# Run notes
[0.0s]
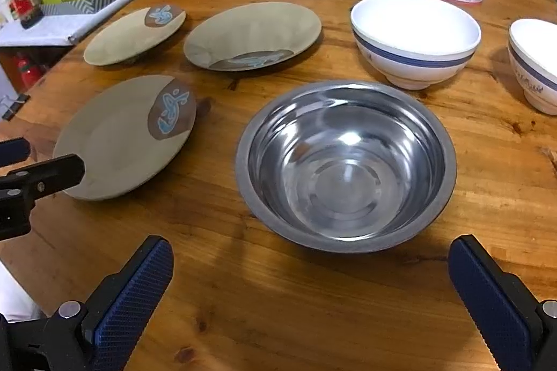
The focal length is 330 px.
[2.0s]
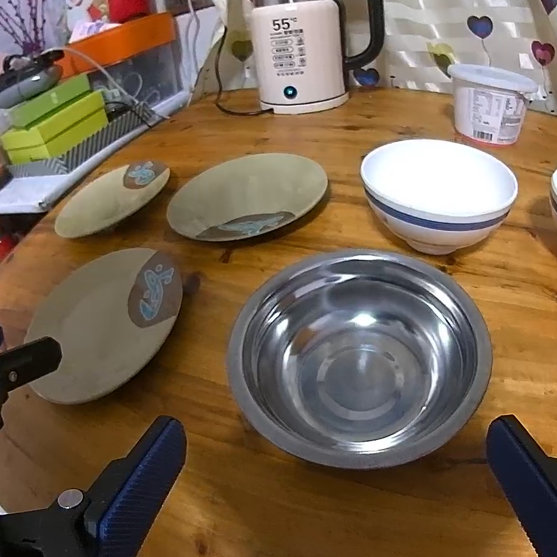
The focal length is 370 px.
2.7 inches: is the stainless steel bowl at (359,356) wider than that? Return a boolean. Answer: True
